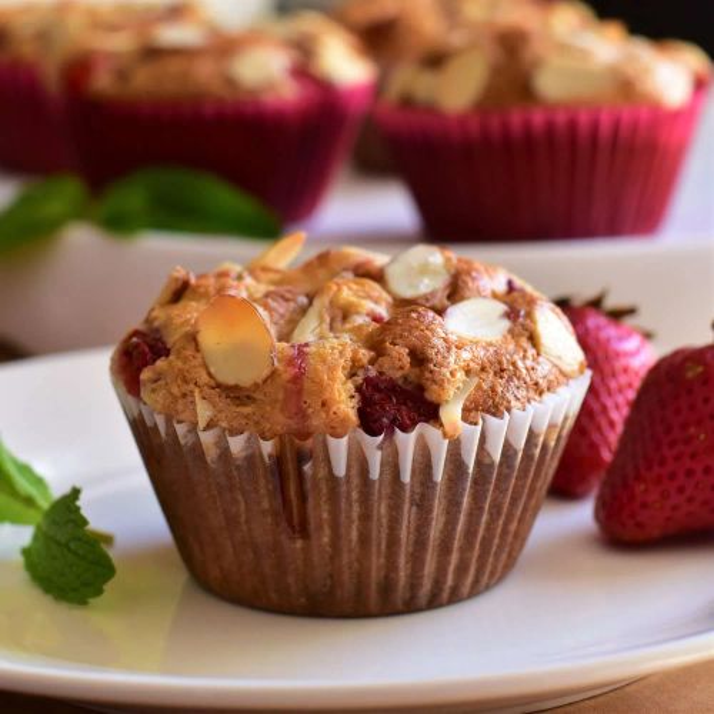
Guess the length of the fresh strawberry @ (604, 393).
[a] 6.2 centimetres
[b] 3.1 centimetres
b

Please estimate the real-world length of the baked muffin crust @ (349, 343), taking its longest visible dimension.
[a] 13.6 centimetres
[b] 6.6 centimetres
b

How much jaw opening does the muffin @ (352, 423) require?
[a] 6.5 centimetres
[b] 10.5 centimetres
[c] 4.0 centimetres
[d] 16.9 centimetres
a

Find which of the muffin @ (352, 423) and the fresh strawberry @ (604, 393) lies farther from the camera.
[a] the fresh strawberry
[b] the muffin
a

